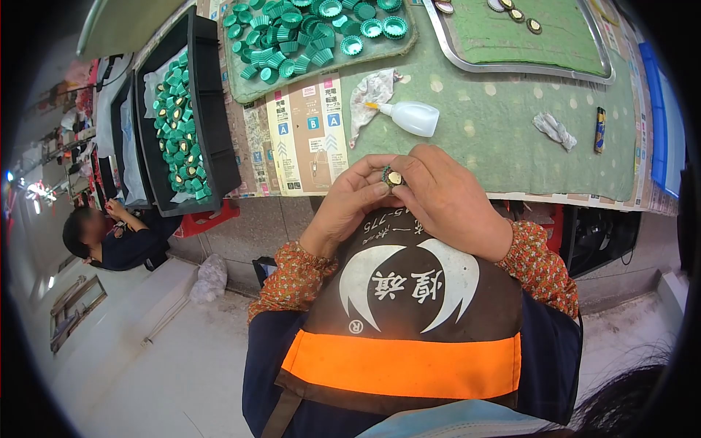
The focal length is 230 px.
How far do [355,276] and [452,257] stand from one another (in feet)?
0.367

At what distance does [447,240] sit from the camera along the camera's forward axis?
0.744 ft

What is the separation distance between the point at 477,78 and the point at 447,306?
0.985 ft

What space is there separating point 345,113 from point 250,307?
0.377 metres

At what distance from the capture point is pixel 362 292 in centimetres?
23.7

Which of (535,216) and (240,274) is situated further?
(240,274)

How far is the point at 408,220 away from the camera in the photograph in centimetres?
28.5

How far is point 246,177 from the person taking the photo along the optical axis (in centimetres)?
42.5

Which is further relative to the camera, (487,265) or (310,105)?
(310,105)

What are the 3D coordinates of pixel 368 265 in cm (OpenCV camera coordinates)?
(1.9, 5.4, 26.5)

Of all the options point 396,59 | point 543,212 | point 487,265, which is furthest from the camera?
point 543,212

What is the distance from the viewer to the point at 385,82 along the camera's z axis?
27.1 cm

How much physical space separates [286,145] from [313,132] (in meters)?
0.057

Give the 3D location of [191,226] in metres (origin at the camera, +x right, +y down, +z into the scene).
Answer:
(-0.975, 0.044, 1.110)

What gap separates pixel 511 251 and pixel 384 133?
23.5 cm

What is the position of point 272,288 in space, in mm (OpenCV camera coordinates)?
(-138, 117, 357)

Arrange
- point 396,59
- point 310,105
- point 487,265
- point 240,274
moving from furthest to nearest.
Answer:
point 240,274 > point 310,105 > point 396,59 > point 487,265

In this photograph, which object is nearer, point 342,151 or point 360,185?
point 360,185

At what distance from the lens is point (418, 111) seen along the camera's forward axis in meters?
0.262

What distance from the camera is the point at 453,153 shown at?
0.294 m

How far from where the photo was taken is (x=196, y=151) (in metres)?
0.367

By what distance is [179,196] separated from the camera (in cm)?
48.5

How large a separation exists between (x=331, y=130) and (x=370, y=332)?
0.286 metres
